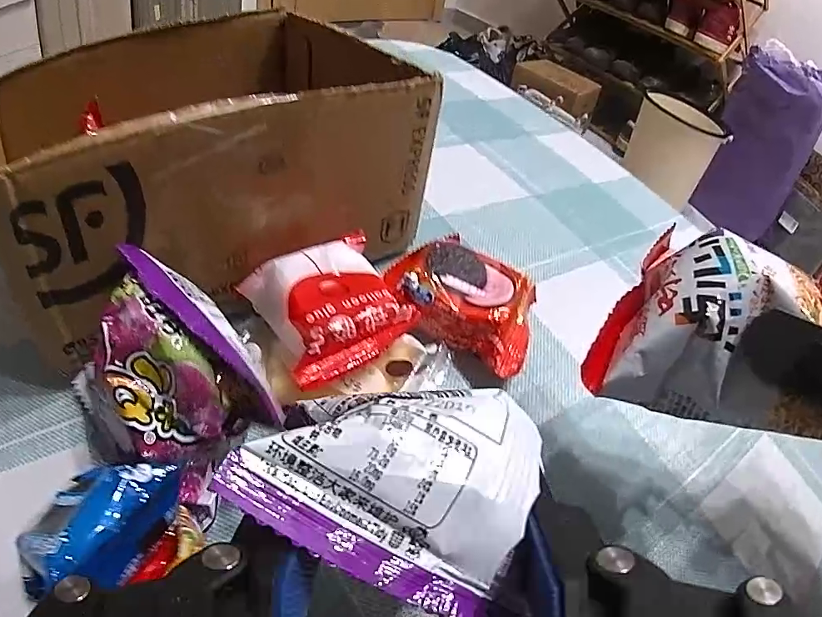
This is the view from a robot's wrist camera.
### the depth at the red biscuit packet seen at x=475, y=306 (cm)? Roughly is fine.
approx. 23 centimeters

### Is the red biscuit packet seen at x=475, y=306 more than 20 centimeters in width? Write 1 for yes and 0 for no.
0

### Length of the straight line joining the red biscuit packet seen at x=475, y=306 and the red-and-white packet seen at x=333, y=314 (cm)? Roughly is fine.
approx. 7 centimeters

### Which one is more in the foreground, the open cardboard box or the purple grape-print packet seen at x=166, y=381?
the purple grape-print packet

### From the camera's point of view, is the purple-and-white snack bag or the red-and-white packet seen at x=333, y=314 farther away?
the red-and-white packet

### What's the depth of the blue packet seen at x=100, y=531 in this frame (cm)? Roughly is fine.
approx. 12 centimeters

